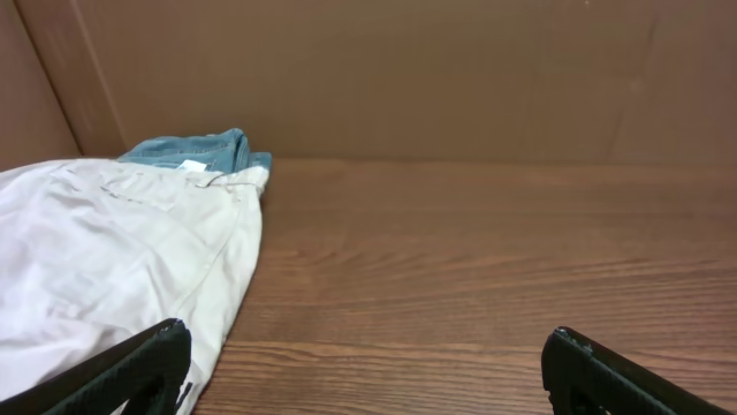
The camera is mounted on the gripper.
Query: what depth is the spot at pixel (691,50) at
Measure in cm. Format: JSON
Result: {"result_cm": 52.5}
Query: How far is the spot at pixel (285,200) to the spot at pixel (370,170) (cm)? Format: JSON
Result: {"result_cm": 15.3}
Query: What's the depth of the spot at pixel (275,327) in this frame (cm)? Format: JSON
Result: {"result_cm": 31.7}
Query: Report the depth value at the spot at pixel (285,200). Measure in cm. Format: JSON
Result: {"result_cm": 51.5}
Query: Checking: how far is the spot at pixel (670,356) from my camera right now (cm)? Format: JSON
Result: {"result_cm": 29.2}
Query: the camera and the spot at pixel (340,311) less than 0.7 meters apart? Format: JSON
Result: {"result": true}
